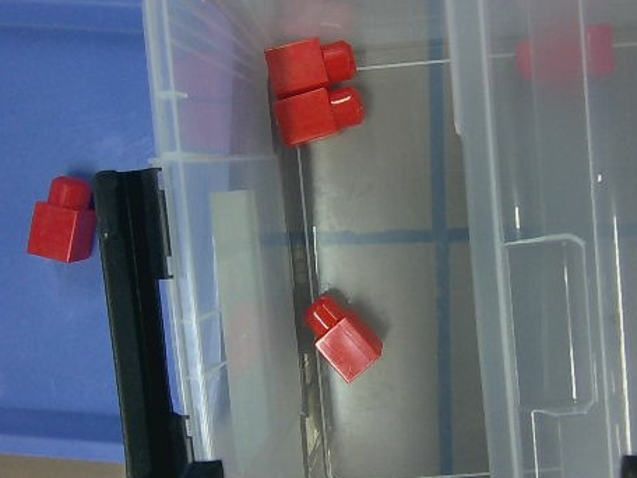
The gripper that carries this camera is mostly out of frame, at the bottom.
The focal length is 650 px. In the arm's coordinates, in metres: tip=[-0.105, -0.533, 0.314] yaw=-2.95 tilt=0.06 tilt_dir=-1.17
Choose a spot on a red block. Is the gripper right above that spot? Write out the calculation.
Red block: pixel (62, 232)
Spot straight below the gripper: (395, 296)
Offset right in the picture ≈ -0.227 m
Offset up in the picture ≈ 0.052 m
Picture right, in the arm's axes = (cos(yaw), sin(yaw)) = (cos(-2.95), sin(-2.95)) = (-0.982, -0.190)
Picture up, in the arm's axes = (-sin(yaw), cos(yaw)) = (0.190, -0.982)
Move = offset right × picture right + offset up × picture up = -0.227 × (-0.982, -0.190) + 0.052 × (0.190, -0.982) = (0.233, -0.008) m
Target = tip + move = (-0.105, -0.533) + (0.233, -0.008) = (0.128, -0.541) m
Length of the move = √(0.233² + (-0.008)²) = 0.233 m
Lined up (within 0.02 m)? 0.233 ≥ 0.02, so no
